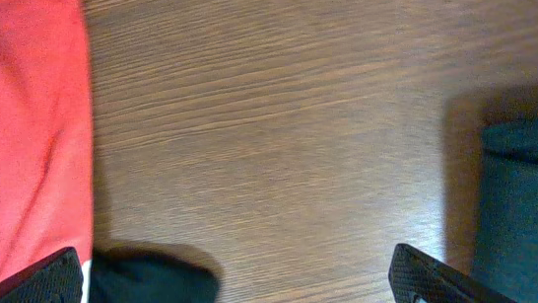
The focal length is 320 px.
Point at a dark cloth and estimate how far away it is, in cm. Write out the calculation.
Pixel: (153, 291)
Endpoints: (89, 289), (216, 291)
Apparent size = sqrt((216 - 89)**2 + (291 - 289)**2) = 127 px
True size ~ 10.0 cm
Distance = focal length * true size / apparent size = 320 * 10.0 / 127 = 25.2 cm
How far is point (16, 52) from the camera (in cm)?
22.4
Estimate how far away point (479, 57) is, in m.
0.219
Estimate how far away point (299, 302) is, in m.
0.258
